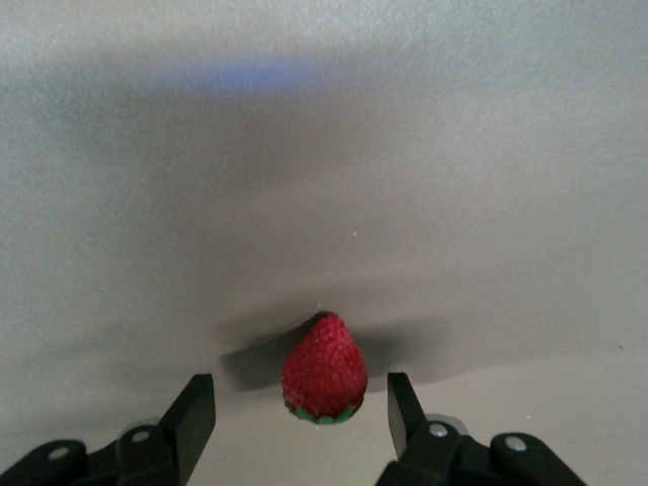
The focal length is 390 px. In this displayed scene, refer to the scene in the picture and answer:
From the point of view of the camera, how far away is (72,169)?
0.120m

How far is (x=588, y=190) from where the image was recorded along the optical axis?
0.130 m

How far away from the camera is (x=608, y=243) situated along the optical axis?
14.0 cm

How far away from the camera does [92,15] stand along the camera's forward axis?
102mm

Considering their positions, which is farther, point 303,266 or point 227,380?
point 227,380

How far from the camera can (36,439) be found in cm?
17.3

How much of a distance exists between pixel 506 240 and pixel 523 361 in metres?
0.061

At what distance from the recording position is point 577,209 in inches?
5.24

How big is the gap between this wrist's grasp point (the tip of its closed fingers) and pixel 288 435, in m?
0.034

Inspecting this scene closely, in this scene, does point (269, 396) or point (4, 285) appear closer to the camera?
point (4, 285)

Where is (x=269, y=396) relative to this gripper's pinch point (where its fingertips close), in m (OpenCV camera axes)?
(-0.014, 0.005, 0.004)

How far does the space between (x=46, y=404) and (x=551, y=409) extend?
0.223 m

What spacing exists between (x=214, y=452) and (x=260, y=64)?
0.168 metres

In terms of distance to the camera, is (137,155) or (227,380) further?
(227,380)

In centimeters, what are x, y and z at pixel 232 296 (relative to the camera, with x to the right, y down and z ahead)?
(-3.5, 1.9, 14.4)

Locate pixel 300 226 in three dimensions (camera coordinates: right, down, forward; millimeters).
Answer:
(-9, -6, 132)

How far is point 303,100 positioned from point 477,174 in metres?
0.060

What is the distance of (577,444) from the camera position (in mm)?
192

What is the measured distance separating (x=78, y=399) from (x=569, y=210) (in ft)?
0.674

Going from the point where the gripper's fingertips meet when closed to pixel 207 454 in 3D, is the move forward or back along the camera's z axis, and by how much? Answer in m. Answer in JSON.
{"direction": "forward", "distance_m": 0.019}

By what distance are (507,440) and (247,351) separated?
0.315ft

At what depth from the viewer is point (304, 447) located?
184mm

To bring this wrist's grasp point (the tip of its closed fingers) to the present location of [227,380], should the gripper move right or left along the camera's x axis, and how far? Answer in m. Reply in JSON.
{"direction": "left", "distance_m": 0.030}

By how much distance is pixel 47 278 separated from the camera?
0.450ft

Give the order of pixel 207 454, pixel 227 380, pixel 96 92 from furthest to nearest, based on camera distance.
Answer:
pixel 207 454 > pixel 227 380 > pixel 96 92

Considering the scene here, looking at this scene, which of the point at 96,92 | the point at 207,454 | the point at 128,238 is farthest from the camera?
the point at 207,454

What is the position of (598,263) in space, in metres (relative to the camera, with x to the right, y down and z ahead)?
(0.101, 0.007, 0.144)
